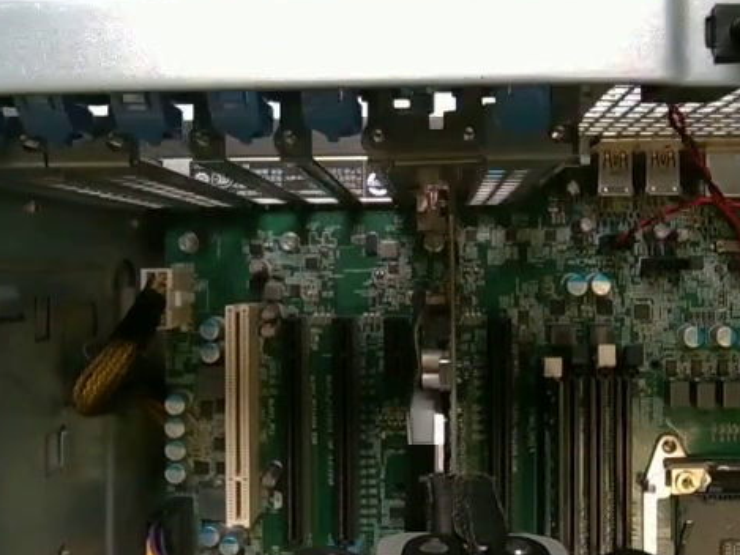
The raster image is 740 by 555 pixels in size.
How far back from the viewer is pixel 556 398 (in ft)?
0.73

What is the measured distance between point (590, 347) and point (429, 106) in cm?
13.5

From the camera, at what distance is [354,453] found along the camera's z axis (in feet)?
0.83

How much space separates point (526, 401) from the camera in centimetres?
24.8

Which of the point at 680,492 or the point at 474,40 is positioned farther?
the point at 680,492

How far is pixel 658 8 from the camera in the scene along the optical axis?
95 millimetres

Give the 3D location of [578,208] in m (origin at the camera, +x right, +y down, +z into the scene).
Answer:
(0.084, -0.028, 0.244)

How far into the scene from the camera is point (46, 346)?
19.9 centimetres

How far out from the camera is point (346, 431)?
24.9 cm

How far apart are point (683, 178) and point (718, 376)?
0.265 ft

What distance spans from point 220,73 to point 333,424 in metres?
0.18

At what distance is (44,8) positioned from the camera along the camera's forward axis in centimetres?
10.5

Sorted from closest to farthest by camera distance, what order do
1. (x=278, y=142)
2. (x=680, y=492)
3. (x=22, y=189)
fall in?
(x=278, y=142)
(x=22, y=189)
(x=680, y=492)

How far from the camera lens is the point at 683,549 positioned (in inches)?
9.47

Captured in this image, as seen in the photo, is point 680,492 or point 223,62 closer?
point 223,62

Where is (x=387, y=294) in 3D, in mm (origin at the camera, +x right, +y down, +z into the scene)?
(7, 7, 254)

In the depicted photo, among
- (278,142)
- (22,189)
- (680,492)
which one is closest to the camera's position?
(278,142)

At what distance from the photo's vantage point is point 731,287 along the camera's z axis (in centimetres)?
23.9

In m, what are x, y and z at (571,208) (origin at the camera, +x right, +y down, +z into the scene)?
(0.082, -0.028, 0.245)

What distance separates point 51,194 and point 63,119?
56 millimetres

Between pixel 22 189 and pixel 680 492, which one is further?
pixel 680 492

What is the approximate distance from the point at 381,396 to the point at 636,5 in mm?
187

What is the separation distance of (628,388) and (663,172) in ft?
0.28
